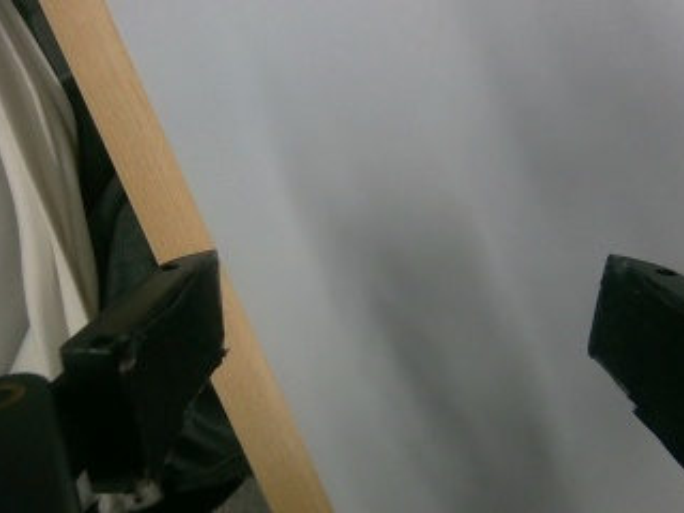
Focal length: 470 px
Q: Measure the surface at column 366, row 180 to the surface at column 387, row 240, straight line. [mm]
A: About 20 mm apart.
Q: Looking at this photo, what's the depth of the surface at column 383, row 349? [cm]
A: The depth is 15.1 cm.
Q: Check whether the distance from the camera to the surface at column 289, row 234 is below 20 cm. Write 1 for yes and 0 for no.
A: 1
